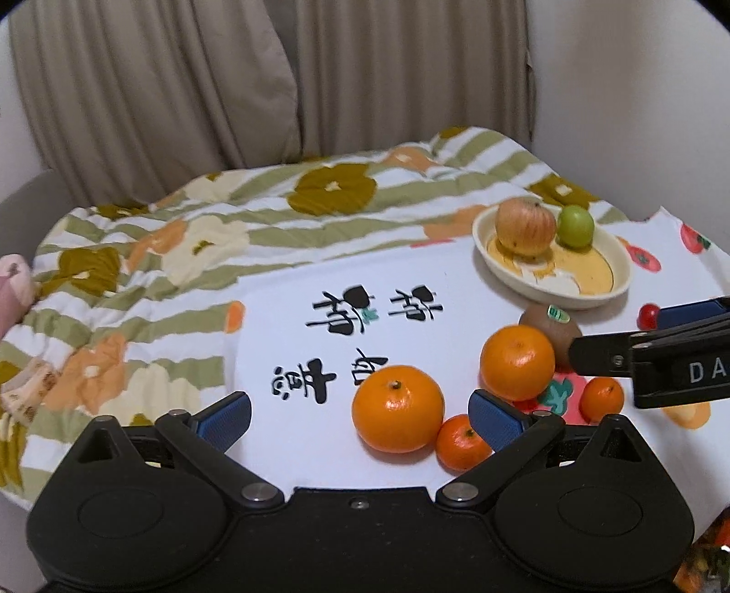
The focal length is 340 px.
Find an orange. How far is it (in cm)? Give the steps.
Position in the image: (399, 402)
Edge pixels: (351, 409), (444, 409)
Apparent span = 444 − 351 = 93 px
True span ≈ 6.0 cm
Depth = focal length × true span ÷ apparent span = 340 × 6.0 ÷ 93 = 21.9 cm
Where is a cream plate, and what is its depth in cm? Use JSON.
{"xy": [569, 278], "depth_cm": 32.8}
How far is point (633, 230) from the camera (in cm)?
40.6
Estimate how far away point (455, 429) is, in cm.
20.4
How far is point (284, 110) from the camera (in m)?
0.99
